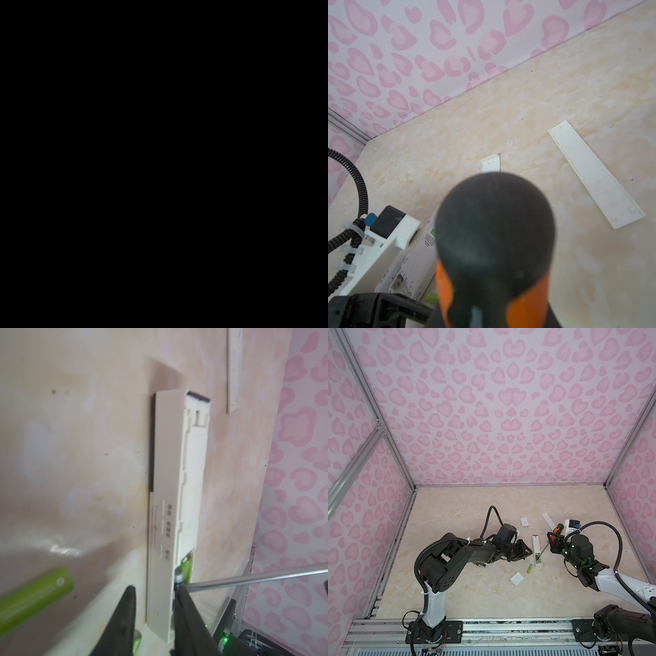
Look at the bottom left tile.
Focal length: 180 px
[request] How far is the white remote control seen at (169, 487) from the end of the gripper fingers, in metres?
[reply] 0.055
